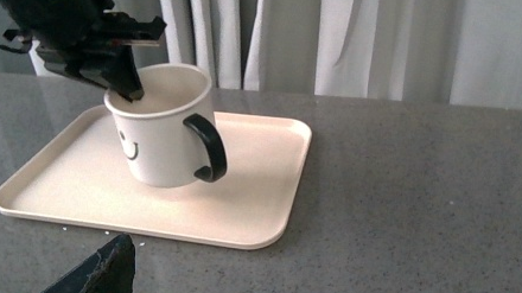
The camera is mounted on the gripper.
- If the handle slid a bit rightward in the camera's view, would the room between it and the gripper become smaller or larger?
- Smaller
- Which side of the gripper, right or left, faces away from the handle in the camera image?
- Right
- Turn this picture through a full turn: is the mug then on the left or right of it?
- Left
